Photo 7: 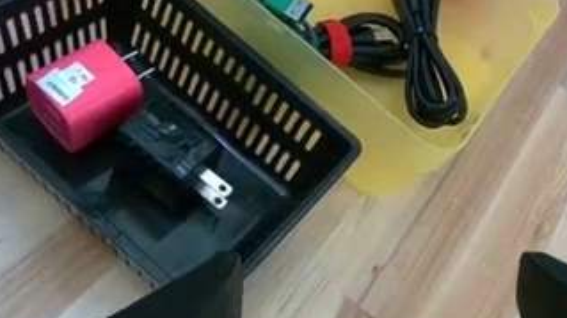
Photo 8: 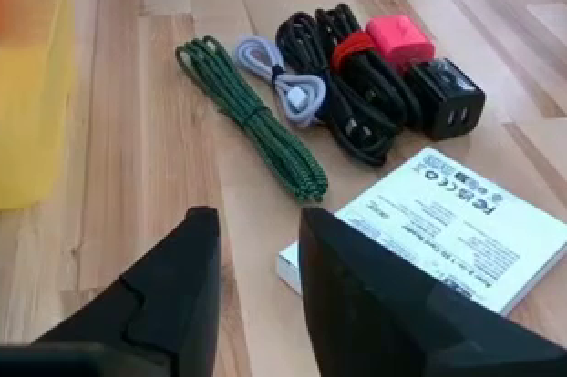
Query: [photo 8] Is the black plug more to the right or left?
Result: Right
